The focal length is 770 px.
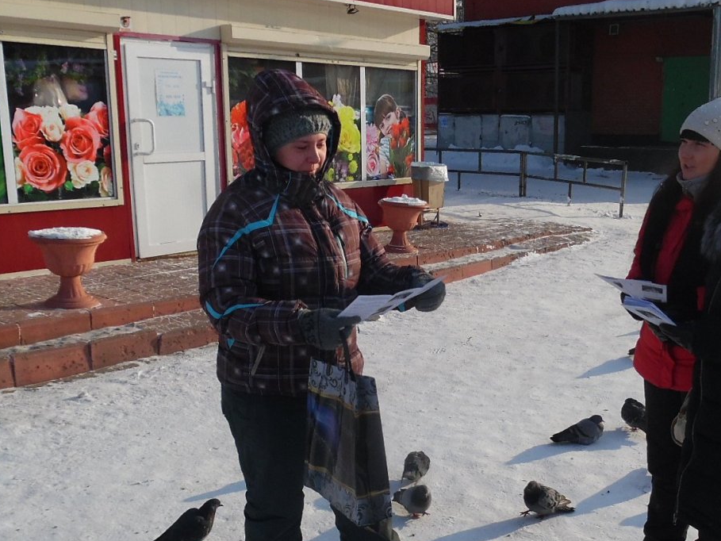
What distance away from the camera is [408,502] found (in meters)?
3.41

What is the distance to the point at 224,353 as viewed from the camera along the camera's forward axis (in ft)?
8.41

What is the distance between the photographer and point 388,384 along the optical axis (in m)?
5.23

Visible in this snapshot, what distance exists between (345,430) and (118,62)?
6312mm

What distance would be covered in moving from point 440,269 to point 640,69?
15.6 meters

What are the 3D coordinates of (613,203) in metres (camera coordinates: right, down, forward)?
(4.51, -1.20, 13.35)

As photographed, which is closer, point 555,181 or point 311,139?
point 311,139

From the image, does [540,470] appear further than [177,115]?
No

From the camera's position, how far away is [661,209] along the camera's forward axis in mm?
2718

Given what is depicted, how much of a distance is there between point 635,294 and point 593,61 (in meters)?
21.1

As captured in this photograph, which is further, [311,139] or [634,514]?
[634,514]

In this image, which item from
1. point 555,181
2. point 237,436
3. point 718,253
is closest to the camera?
point 718,253

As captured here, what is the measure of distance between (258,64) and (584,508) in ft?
22.1

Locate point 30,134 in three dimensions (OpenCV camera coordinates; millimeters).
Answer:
(-2932, -1219, 7323)

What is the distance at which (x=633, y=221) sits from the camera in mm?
11385

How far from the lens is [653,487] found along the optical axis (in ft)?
9.03

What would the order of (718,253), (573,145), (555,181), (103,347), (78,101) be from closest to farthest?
(718,253) → (103,347) → (78,101) → (555,181) → (573,145)

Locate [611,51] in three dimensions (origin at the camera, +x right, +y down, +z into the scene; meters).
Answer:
(7.16, -6.27, 21.44)

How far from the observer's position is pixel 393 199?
8.46m

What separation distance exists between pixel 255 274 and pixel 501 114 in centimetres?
2085

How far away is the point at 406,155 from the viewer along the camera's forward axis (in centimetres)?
1074

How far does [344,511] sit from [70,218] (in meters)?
5.98

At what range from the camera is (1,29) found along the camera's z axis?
23.0 feet
